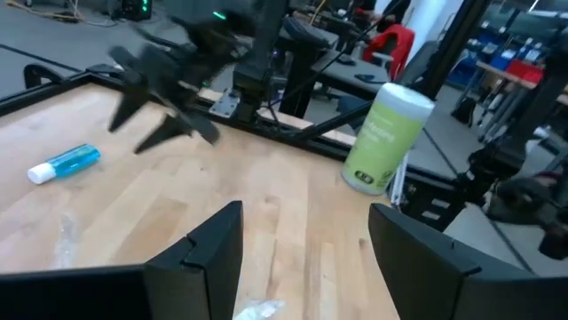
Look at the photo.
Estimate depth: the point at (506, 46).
Close to 485.6 cm.
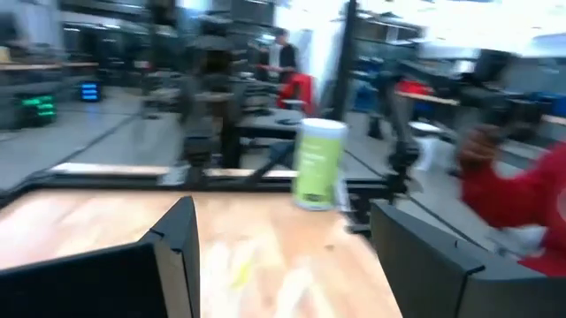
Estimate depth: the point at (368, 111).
Close to 616.5 cm.
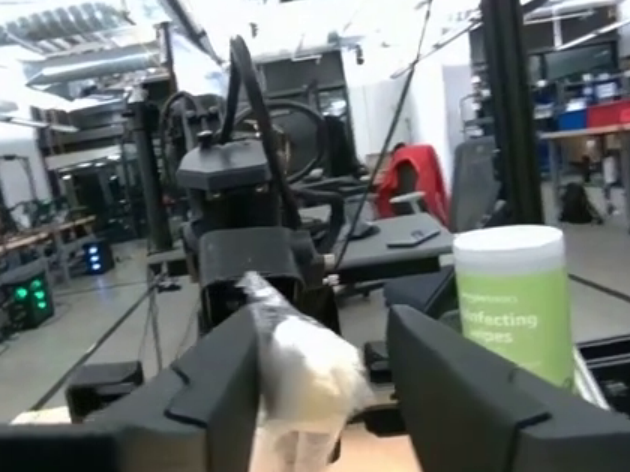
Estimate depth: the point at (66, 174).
Close to 580.7 cm.
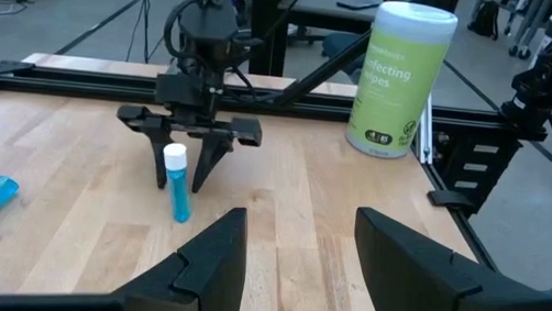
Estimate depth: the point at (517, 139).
Close to 67.9 cm.
